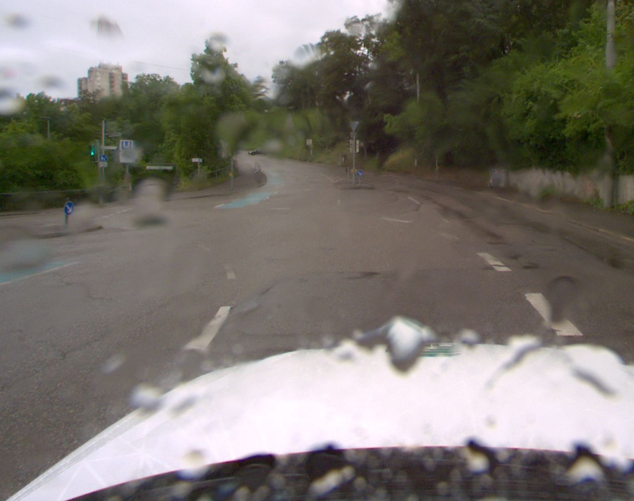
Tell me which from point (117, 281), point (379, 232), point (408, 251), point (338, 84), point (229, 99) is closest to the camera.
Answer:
point (117, 281)

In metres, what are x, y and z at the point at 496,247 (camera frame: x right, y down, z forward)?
(3.53, -0.01, 8.48)

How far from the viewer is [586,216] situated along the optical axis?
11.8 m

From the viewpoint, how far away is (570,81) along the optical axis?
15.8 m

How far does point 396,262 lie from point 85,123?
85579 mm

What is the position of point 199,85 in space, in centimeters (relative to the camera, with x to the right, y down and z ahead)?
(-965, -1379, 3929)

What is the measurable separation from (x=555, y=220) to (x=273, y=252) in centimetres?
793

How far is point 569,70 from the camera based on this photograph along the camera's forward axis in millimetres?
16102

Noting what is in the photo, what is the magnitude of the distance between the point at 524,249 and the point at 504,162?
63.0 ft

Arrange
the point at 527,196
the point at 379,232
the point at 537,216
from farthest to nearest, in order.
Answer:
the point at 527,196 → the point at 537,216 → the point at 379,232

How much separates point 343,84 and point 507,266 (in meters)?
48.4

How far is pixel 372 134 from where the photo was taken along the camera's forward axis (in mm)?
50363

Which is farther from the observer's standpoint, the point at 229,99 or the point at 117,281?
the point at 229,99

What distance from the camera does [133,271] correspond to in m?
8.48

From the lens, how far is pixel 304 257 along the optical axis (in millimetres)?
8571

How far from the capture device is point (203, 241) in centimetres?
1146

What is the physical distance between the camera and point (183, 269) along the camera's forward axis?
8.31 metres

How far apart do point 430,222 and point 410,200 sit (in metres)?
7.46

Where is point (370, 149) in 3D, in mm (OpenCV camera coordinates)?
(6704, -12357, 55325)

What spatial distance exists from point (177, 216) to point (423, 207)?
9.31 meters

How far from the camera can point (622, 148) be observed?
40.8 ft

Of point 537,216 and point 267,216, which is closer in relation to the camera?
point 537,216
